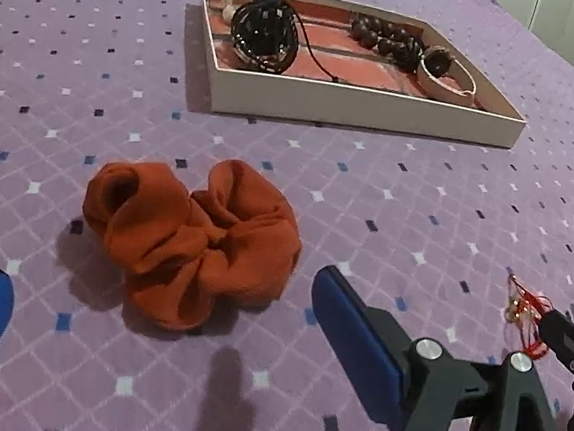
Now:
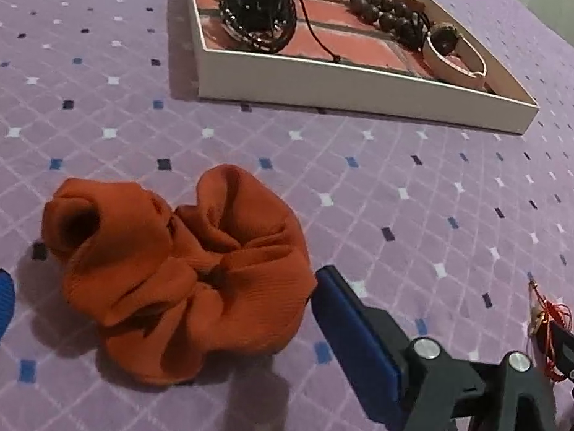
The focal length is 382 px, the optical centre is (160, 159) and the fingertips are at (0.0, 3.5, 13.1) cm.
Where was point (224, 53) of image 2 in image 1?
[234, 72]
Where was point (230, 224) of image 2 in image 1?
[234, 205]
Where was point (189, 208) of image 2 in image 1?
[202, 192]
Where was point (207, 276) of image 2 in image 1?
[215, 244]
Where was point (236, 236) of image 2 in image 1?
[239, 215]
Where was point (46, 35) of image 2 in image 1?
[75, 52]
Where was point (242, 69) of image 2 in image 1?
[250, 86]
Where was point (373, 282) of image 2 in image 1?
[356, 263]
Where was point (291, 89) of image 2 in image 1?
[292, 105]
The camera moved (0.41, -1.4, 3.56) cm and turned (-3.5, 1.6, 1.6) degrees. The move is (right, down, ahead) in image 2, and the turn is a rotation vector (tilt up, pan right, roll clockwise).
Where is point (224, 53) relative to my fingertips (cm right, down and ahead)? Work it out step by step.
Same point in image 1: (234, 72)
Lens distortion: small
Without the rotation = (234, 72) rotated by (3.5, -1.6, -1.6) degrees = (221, 46)
Disparity in y = 46 − 53 = -7 px, too small to triangulate
Depth by eye ≈ 21.2 cm
Right of the camera ≈ 3.7 cm
Down from the camera ≈ -6.1 cm
Offset = (right, down, depth) − fingertips = (3.7, -6.1, 21.2) − (0.0, 3.5, 13.1) = (3.7, -9.6, 8.1) cm
Between the fingers? no
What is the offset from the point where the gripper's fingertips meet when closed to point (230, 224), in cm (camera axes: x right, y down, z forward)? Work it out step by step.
Same point in image 1: (234, 205)
Lens distortion: small
Without the rotation = (234, 205) rotated by (3.5, -1.6, -1.6) degrees = (224, 179)
Disparity in y = 179 − 224 = -45 px
Pixels from centre = 179 − 159 = 20 px
Depth = (focal length × move down − pixels from centre × move ahead) ÷ disparity = (382 × (-1.4) − 20 × 3.56) ÷ (-45) = (-534.8 − 71.2) ÷ (-45) = -606 ÷ (-45) = 13.5 cm
Right of the camera = (x − centre x) × depth ÷ focal length = (230 − 160) × 13.5 ÷ 382 = 2.5 cm
Down from the camera = (y − centre y) × depth ÷ focal length = (224 − 159) × 13.5 ÷ 382 = 2.3 cm
Offset = (right, down, depth) − fingertips = (2.5, 2.3, 13.5) − (0.0, 3.5, 13.1) = (2.5, -1.2, 0.4) cm
Between the fingers? maybe
